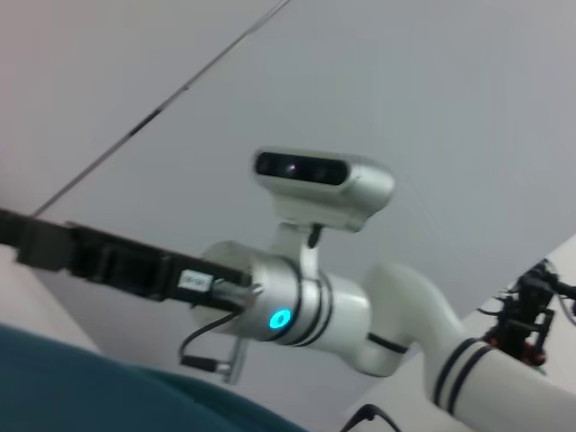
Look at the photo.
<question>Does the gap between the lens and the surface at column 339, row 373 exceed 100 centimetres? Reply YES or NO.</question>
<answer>NO</answer>
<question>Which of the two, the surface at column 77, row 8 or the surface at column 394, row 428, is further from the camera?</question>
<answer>the surface at column 394, row 428</answer>
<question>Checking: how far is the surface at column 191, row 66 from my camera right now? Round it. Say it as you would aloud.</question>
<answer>seventy-one centimetres</answer>
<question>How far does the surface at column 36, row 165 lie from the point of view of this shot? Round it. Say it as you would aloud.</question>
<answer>seventy-two centimetres</answer>
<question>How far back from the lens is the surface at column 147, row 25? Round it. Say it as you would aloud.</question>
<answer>seventy centimetres</answer>
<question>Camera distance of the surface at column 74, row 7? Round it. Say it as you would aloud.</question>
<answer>sixty-nine centimetres</answer>
